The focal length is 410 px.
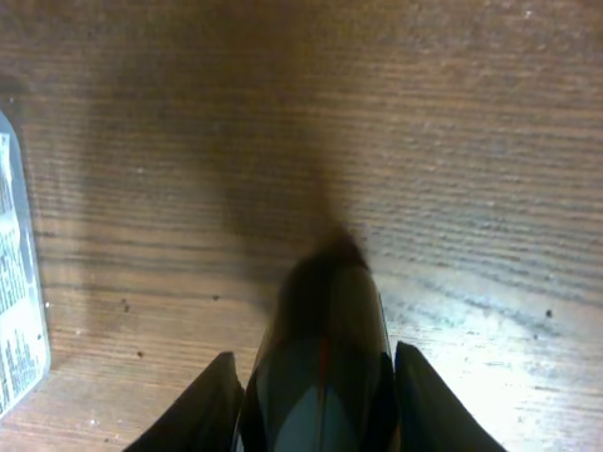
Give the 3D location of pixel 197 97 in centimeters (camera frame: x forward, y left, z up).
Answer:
(12.4, 3.2, 4.0)

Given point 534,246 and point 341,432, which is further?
point 534,246

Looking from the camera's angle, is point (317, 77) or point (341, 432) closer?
point (341, 432)

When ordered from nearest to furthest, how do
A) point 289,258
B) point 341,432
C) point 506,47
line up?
point 341,432, point 506,47, point 289,258

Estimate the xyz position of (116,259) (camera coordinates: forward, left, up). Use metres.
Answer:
(0.144, 0.066, -0.012)

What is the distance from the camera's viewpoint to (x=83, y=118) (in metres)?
0.130

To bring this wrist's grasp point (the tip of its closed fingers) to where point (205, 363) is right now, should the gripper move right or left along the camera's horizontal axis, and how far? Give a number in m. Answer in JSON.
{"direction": "left", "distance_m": 0.035}

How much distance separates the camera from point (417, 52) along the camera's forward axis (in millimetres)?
115

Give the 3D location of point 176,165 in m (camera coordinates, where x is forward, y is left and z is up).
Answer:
(0.132, 0.041, 0.020)

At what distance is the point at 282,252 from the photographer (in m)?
0.137

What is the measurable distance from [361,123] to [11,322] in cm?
13.0

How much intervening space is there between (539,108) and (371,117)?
4.7cm

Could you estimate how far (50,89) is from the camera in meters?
0.128

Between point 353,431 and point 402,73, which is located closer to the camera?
point 353,431

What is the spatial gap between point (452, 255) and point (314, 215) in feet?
0.152

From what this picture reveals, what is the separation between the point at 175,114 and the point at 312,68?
0.045 m

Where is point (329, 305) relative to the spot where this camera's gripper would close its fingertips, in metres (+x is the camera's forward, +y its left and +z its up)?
(0.007, -0.008, 0.015)

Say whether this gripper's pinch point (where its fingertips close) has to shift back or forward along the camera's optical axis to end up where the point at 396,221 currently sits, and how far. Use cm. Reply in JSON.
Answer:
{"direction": "forward", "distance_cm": 3.5}

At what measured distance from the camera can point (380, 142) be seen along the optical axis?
0.404 ft

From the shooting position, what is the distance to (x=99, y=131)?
0.429 ft

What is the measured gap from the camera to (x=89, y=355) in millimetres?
159

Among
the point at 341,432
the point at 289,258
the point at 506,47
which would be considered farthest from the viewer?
the point at 289,258

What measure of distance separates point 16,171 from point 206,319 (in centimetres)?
7.9

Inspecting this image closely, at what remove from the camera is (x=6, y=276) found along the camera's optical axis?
128mm

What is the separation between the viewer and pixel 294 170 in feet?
0.422

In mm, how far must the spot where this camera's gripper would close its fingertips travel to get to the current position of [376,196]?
60
